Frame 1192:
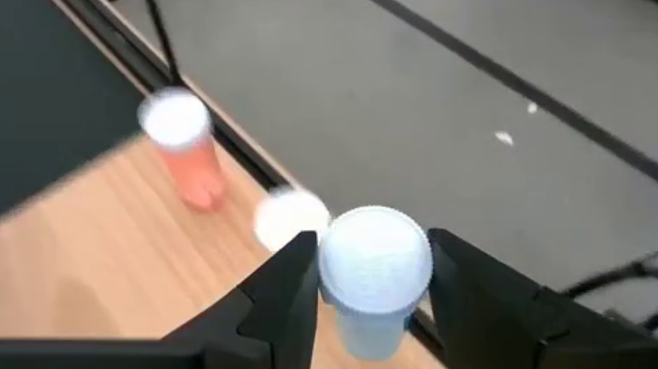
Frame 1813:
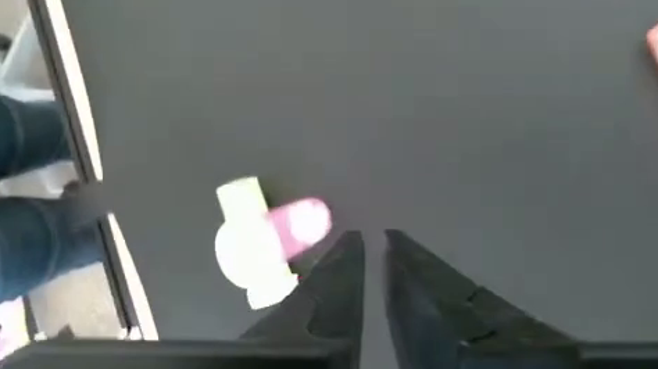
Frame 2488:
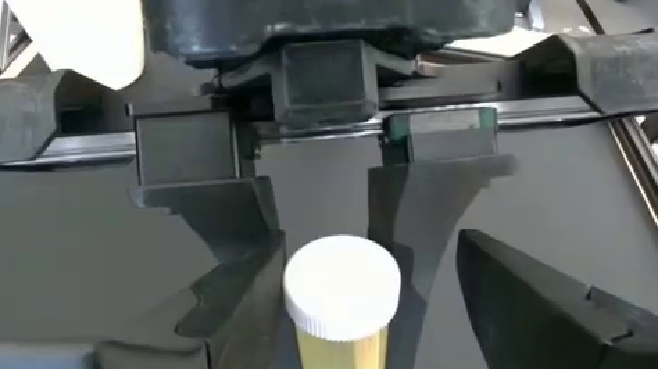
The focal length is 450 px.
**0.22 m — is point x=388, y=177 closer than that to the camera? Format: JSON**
{"result": true}

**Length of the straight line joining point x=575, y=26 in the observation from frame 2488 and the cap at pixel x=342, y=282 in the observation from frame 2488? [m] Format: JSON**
{"result_m": 2.92}

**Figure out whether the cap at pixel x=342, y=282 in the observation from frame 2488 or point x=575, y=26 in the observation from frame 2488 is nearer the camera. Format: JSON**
{"result": "cap at pixel x=342, y=282 in the observation from frame 2488"}

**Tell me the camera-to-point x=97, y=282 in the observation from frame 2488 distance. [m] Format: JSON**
{"result_m": 0.35}

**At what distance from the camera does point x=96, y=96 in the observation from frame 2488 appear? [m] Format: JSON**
{"result_m": 0.12}

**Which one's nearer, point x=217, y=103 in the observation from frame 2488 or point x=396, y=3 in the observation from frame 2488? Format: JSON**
{"result": "point x=396, y=3 in the observation from frame 2488"}

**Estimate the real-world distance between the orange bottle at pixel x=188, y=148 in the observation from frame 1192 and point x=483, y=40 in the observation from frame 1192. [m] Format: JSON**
{"result_m": 1.67}

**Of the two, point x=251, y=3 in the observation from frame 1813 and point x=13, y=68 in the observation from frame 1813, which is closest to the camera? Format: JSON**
{"result": "point x=251, y=3 in the observation from frame 1813"}

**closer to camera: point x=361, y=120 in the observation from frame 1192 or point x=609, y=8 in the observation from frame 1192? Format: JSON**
{"result": "point x=361, y=120 in the observation from frame 1192"}

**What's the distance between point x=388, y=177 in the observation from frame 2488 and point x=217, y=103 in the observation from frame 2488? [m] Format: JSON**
{"result_m": 0.05}

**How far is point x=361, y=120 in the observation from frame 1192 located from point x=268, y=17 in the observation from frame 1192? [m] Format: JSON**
{"result_m": 0.60}

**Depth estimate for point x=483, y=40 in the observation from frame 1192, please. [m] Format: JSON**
{"result_m": 1.65}

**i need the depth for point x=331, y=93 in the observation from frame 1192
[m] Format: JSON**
{"result_m": 1.49}

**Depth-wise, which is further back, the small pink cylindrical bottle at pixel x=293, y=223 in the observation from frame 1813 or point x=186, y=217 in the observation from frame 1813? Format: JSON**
{"result": "point x=186, y=217 in the observation from frame 1813"}

